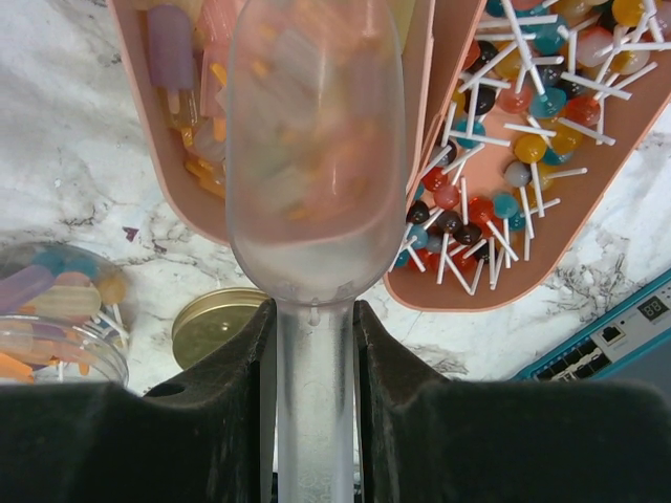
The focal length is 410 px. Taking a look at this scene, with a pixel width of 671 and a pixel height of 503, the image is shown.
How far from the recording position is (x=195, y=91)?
0.158 metres

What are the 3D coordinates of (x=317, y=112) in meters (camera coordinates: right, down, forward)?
(-0.006, -0.041, 0.120)

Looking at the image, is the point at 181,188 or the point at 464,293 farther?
the point at 464,293

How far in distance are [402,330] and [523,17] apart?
0.704 ft

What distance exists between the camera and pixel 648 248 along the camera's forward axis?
30.4cm

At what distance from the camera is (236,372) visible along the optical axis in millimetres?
83

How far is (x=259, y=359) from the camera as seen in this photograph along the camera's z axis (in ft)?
0.296

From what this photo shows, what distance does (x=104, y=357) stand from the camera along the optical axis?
23.1cm

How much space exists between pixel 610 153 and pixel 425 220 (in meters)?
0.092

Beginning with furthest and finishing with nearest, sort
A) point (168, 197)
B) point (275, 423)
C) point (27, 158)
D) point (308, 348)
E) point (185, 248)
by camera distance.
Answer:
1. point (185, 248)
2. point (27, 158)
3. point (168, 197)
4. point (308, 348)
5. point (275, 423)

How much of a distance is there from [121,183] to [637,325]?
380 mm

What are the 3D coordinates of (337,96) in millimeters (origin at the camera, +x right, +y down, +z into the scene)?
(-1, -46, 119)

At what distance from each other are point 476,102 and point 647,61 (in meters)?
0.071

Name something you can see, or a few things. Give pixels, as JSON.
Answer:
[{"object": "frosted clear scoop", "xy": [315, 157]}]

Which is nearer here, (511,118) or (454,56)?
(454,56)

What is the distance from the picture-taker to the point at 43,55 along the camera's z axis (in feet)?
0.512

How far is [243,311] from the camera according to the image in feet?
0.813

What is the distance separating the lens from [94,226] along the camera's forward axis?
8.11 inches
